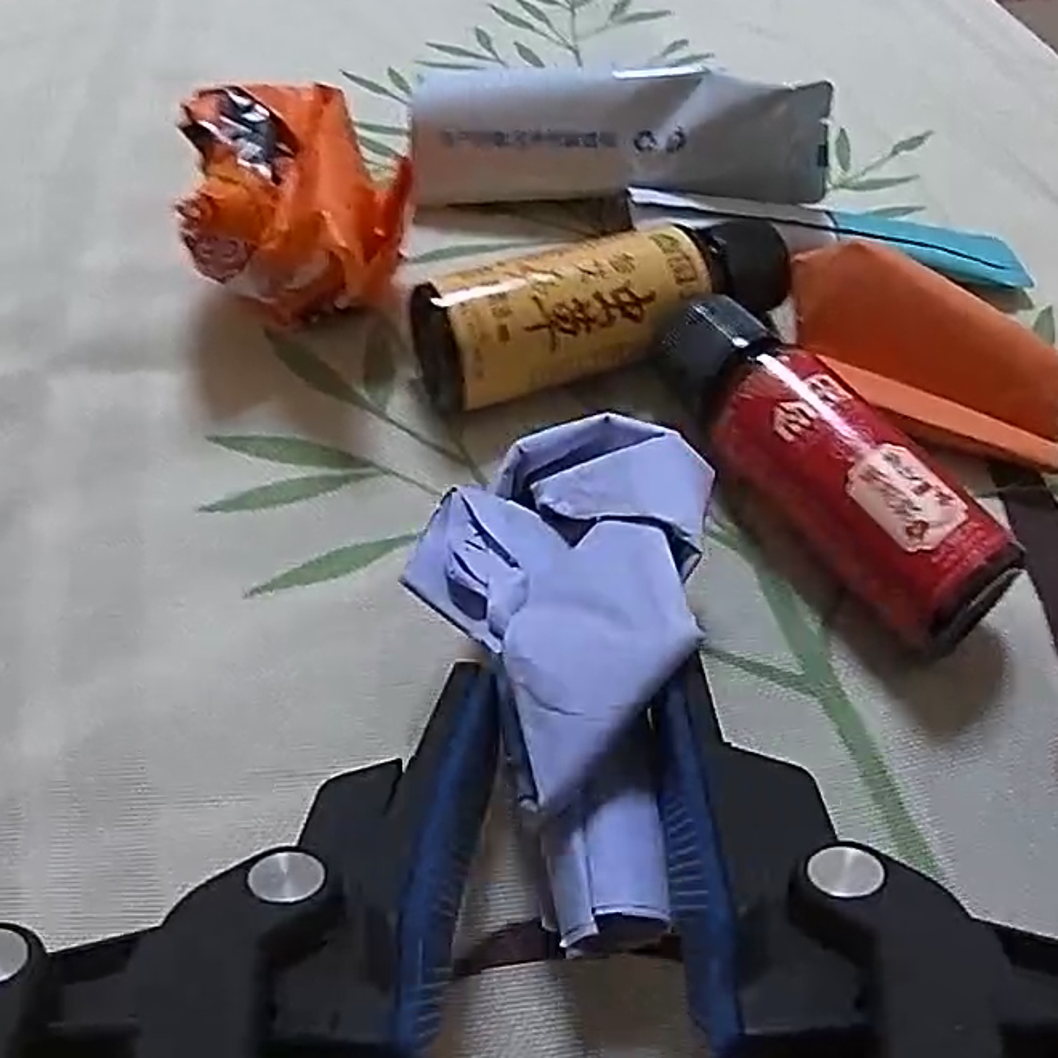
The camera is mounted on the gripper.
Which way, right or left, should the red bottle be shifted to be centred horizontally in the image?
left
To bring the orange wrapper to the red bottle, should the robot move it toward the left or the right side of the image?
right
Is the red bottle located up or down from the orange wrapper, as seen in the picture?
down
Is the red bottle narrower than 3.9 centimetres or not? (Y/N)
Y
